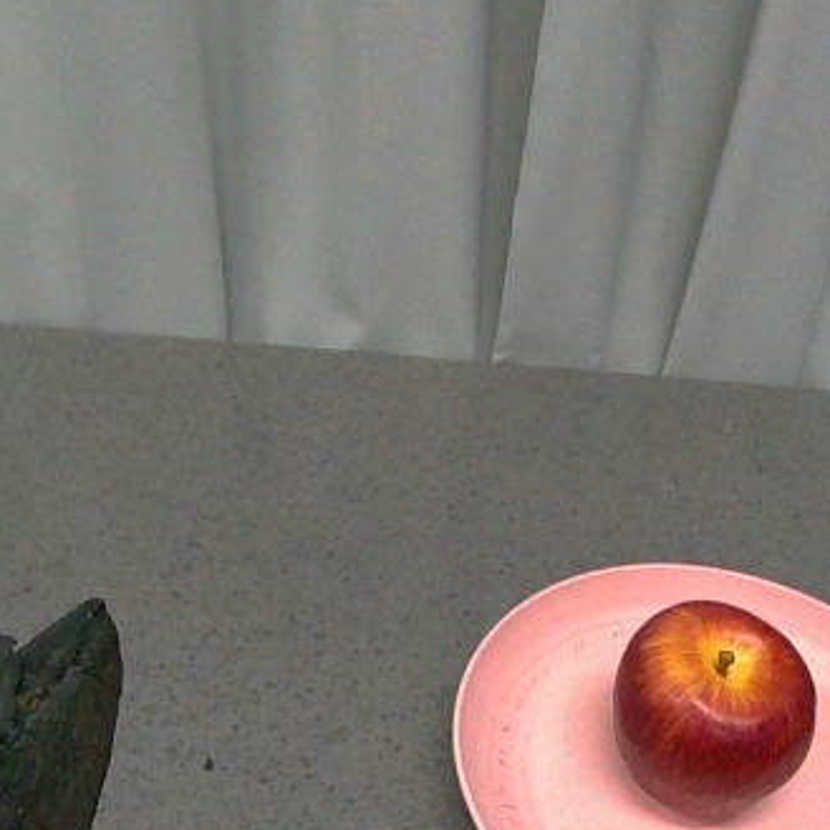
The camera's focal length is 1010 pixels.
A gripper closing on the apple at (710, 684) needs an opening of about 7.7 cm.
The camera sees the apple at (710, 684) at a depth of 38.4 cm.
